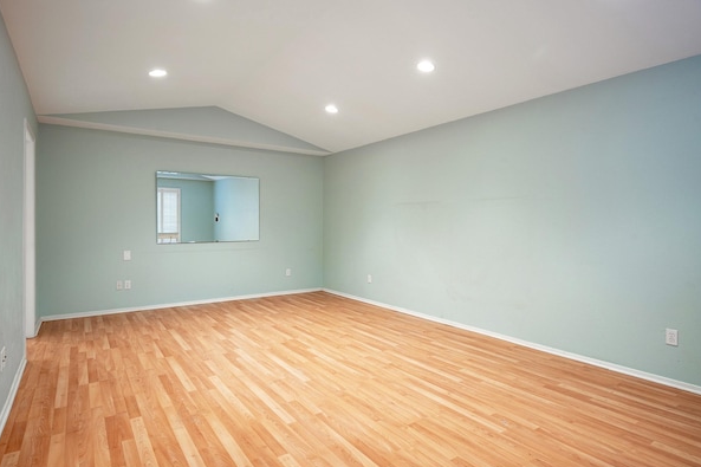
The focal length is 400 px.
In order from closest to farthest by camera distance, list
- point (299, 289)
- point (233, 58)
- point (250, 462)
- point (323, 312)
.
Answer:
point (250, 462) → point (233, 58) → point (323, 312) → point (299, 289)

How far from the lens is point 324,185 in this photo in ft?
23.3

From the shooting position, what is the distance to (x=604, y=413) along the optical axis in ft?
8.56

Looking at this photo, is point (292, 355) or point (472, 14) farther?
point (292, 355)

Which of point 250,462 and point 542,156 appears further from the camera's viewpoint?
point 542,156

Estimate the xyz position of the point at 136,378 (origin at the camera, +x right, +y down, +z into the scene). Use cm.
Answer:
(-167, 113, 306)

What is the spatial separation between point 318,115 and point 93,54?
8.81 feet

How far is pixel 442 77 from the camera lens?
378 cm

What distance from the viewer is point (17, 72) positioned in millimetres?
2938

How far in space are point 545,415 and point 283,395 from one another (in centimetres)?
175

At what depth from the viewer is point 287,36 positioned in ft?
11.1

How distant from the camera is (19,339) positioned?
307 cm

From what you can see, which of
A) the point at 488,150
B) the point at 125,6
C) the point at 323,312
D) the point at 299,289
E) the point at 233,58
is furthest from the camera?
the point at 299,289

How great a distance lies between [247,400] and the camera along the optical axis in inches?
107

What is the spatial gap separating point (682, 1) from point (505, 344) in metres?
3.05

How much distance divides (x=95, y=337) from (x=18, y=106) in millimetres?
2361

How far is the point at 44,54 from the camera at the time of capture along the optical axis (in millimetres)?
2955

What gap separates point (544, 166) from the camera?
12.7 ft

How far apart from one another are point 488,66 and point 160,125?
4.03 m

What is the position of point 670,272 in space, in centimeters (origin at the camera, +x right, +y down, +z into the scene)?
(245, 30, 308)

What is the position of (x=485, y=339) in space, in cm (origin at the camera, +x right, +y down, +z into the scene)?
(143, 113, 422)

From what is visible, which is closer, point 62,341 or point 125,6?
point 125,6

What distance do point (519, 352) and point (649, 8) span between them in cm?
287
